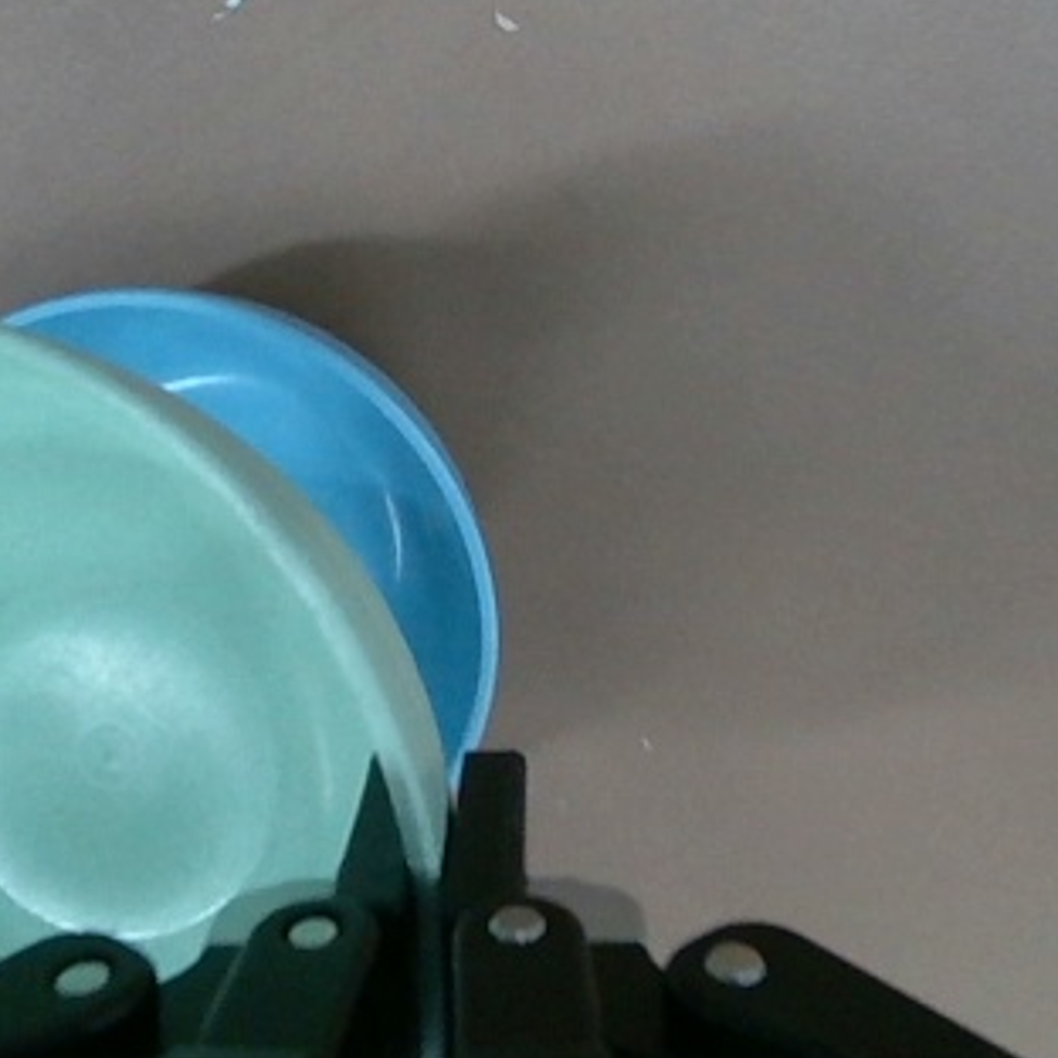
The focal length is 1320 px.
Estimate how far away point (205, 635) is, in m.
0.181
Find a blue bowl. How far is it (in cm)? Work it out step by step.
Pixel: (296, 391)
Edge pixels: (137, 289), (498, 652)
Apparent size = √((498 − 137)² + (652 − 289)²) = 512 px
Physical size ≈ 9.5 cm
Depth = focal length × physical size ÷ apparent size = 1320 × 9.5 ÷ 512 = 24.5 cm
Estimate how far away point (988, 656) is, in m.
0.289
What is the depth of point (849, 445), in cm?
28.2
